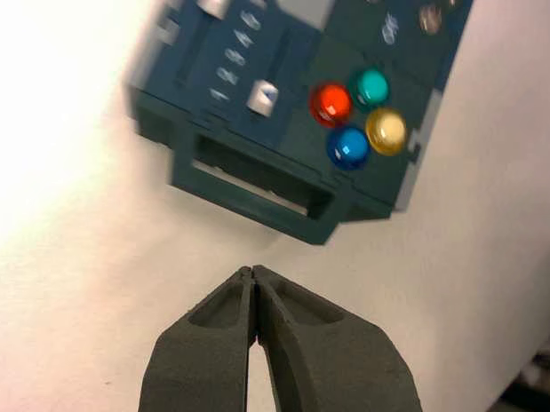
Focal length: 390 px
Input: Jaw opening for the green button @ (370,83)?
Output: 0.023 m
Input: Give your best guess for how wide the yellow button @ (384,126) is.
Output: 0.029 m
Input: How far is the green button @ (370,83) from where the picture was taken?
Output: 0.277 m
